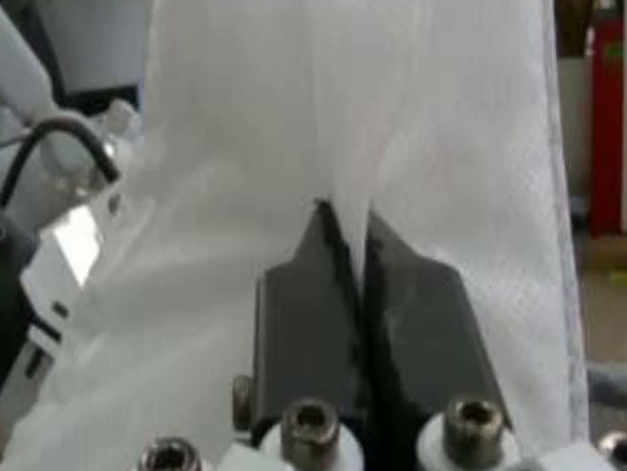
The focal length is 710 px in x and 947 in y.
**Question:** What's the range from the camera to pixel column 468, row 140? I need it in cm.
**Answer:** 14.5

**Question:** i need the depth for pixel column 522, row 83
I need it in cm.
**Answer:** 15.0

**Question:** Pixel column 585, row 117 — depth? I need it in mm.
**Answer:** 2333

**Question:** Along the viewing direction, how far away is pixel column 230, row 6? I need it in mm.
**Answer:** 158

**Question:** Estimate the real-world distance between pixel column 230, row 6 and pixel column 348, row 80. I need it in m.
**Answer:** 0.033

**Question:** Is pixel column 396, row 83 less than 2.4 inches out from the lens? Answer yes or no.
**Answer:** No

